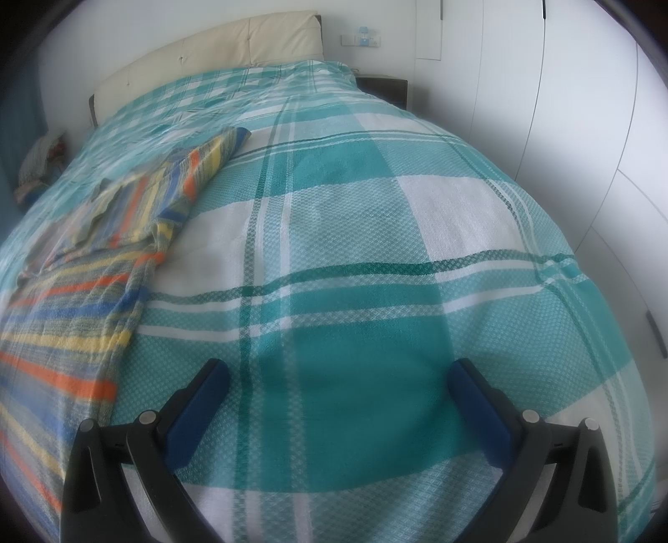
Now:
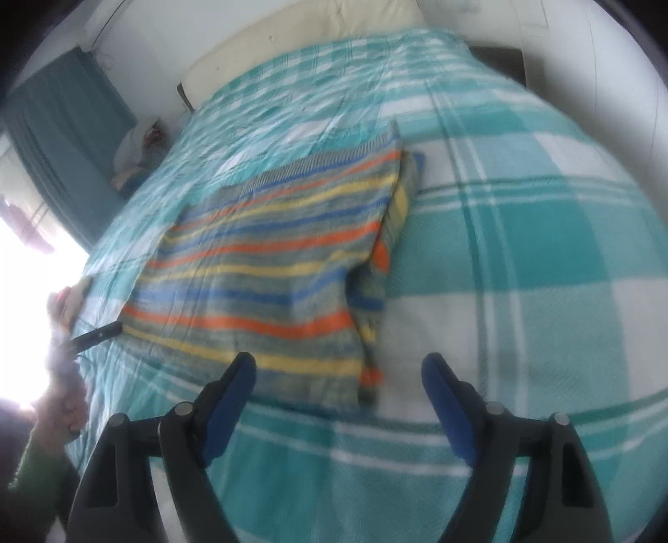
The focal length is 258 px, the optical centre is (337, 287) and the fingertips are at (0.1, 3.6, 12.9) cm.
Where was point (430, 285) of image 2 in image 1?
[221, 202]
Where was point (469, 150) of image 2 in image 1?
[290, 127]
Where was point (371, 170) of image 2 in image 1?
[202, 146]
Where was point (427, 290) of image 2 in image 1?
[218, 205]
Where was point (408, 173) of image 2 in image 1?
[226, 139]
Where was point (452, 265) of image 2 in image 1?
[241, 188]
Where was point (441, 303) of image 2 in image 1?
[225, 209]
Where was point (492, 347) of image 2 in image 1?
[260, 226]
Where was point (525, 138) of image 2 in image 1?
[345, 116]
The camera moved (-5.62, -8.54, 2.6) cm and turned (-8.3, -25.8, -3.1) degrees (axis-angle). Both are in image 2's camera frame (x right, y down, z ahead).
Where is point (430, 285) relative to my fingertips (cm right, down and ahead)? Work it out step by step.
In image 1: (221, 202)
Lens distortion: too large to triangulate
Depth by eye ~ 14.3 cm
Right of the camera ~ 5.4 cm
Down from the camera ~ -0.1 cm
Offset = (right, down, depth) - fingertips = (5.4, -0.1, 14.3) - (0.1, 3.6, 12.9) = (5.3, -3.7, 1.4) cm
Is that point where the fingertips would close? no
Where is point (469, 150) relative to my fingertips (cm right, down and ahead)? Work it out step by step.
In image 1: (290, 127)
Lens distortion: significant, but it mostly cancels in the depth
Corrected for the turn = (290, 127) rotated by (8.3, 25.8, 3.1) degrees = (421, 64)
Shift in y = 64 - 150 = -86 px
Pixels from centre = 64 - 287 = -223 px
Depth = (focal length * move down - pixels from centre * move ahead) / shift = (258 * (-8.54) - (-223) * 2.6) / (-86) = (-2203.32 - (-579.8)) / (-86) = -1623.52 / (-86) = 18.9 cm
Right of the camera ~ 12.2 cm
Down from the camera ~ -12.7 cm
Offset = (right, down, depth) - fingertips = (12.2, -12.7, 18.9) - (0.1, 3.6, 12.9) = (12.1, -16.3, 6.0) cm
Is that point where the fingertips would close? no
